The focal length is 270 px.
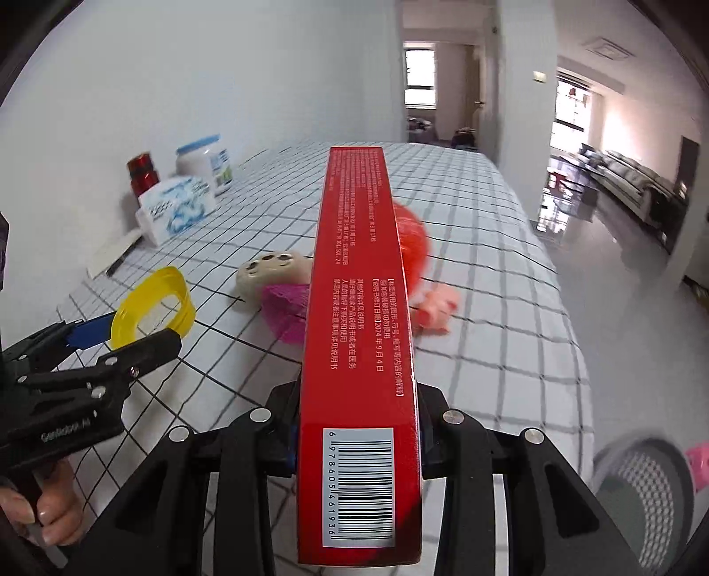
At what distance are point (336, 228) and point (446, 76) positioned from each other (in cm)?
615.9

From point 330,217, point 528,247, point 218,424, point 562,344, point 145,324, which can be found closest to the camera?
point 330,217

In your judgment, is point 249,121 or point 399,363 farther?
point 249,121

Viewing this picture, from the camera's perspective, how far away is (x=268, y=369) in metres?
0.211

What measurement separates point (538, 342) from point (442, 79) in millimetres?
6099

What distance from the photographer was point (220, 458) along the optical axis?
62mm

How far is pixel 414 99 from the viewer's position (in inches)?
177.39

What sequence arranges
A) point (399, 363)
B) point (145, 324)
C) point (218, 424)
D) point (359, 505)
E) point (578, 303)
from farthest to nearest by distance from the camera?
point (578, 303) > point (145, 324) > point (218, 424) > point (399, 363) > point (359, 505)

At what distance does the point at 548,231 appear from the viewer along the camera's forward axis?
186.8 cm

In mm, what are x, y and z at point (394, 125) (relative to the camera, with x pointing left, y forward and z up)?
(-304, 1804, 1391)

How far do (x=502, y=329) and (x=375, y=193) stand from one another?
176 millimetres

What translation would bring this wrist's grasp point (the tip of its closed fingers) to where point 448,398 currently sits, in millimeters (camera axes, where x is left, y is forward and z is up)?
(-67, 53, -33)

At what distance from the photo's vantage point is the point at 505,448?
0.065 m

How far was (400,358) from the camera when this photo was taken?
3.22 inches

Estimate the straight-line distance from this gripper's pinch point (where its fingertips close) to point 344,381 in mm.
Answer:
53

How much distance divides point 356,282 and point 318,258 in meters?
0.019

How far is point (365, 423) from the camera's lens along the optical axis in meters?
0.071

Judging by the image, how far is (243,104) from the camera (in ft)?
2.369

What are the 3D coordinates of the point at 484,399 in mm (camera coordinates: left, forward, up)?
(-96, 177, -72)

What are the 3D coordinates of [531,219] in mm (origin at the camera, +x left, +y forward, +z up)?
(-1485, 1876, 704)

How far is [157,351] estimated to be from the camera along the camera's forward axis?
0.371ft

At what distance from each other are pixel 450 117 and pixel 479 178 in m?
5.390

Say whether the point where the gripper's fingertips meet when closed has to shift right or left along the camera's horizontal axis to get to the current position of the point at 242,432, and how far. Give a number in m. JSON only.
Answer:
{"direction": "left", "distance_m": 0.034}

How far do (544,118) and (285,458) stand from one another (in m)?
2.305

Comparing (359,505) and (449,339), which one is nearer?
(359,505)

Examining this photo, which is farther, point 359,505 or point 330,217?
point 330,217

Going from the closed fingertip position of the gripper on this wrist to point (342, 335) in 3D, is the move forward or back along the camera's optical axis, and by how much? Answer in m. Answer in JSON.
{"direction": "back", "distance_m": 0.042}
